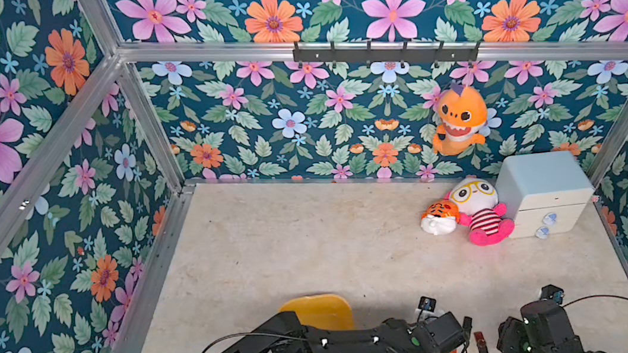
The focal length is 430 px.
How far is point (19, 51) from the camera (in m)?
0.716
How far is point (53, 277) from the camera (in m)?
0.802
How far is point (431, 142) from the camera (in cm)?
116.0
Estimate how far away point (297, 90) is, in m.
1.048
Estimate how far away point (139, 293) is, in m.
1.066
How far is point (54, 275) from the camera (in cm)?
80.5
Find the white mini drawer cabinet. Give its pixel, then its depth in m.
(542, 194), 1.008 m
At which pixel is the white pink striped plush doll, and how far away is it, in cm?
(474, 200), 109.9 cm
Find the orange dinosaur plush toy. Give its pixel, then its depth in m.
(462, 111), 0.979 m
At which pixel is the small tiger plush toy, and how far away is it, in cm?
(441, 216), 107.6 cm
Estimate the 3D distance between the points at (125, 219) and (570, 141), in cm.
115.5
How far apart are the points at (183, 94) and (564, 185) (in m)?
0.933
